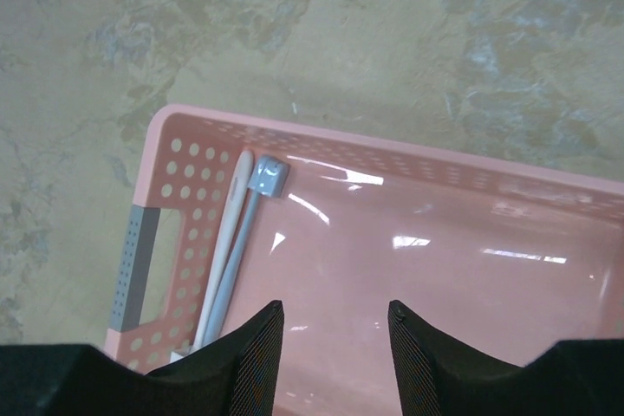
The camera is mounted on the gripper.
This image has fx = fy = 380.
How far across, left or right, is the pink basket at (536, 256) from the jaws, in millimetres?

125 mm to the right

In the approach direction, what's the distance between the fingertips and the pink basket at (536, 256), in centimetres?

roughly 7.0 cm

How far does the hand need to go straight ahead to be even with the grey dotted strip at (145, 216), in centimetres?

roughly 8.3 cm

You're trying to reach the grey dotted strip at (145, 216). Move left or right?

left

